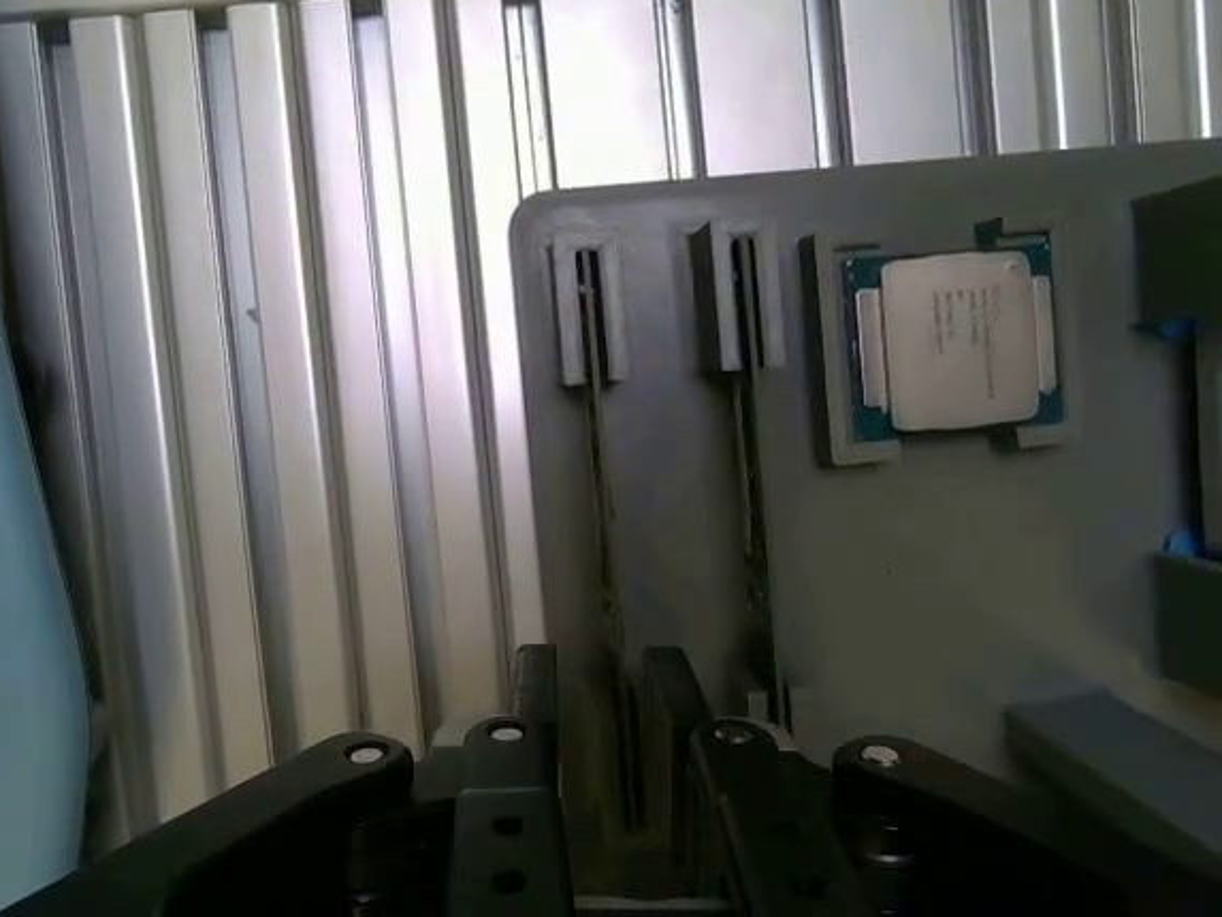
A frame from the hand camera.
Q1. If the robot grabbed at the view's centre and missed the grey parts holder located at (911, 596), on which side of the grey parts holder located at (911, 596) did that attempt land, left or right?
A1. left

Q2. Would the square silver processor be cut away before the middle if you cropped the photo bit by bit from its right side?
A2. yes

